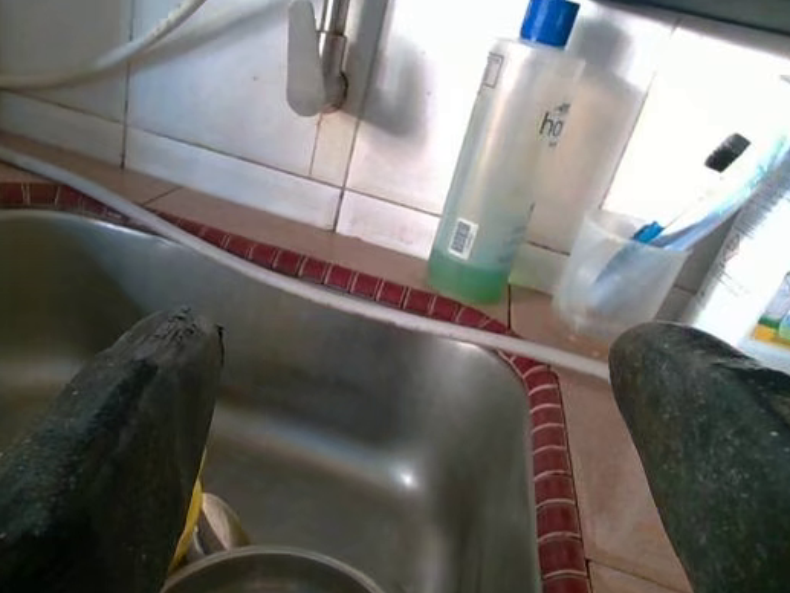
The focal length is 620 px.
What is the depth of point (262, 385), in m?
0.460
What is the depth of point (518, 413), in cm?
35.4
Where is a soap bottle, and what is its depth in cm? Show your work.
Pixel: (521, 112)
Opposite edges: (469, 127), (552, 151)
Apparent size = √((552 − 469)² + (151 − 127)²) = 86 px
Actual size ≈ 5.6 cm
Depth = focal length × actual size ÷ apparent size = 620 × 5.6 ÷ 86 = 40.4 cm
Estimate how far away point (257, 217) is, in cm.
49.0
